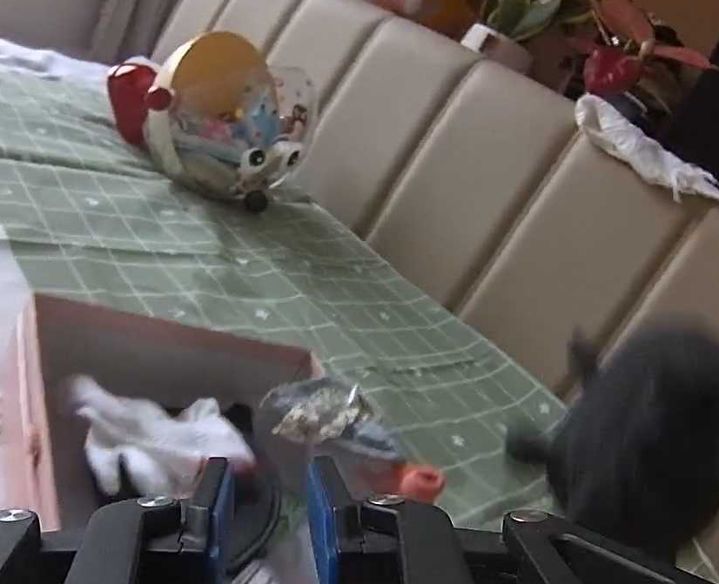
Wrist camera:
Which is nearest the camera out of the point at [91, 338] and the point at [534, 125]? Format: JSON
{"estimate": "point at [91, 338]"}
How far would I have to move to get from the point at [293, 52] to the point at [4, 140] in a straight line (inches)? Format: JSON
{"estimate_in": 22.4}
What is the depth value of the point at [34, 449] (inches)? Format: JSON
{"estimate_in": 9.9}
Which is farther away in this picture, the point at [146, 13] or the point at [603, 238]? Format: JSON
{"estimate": "point at [146, 13]"}
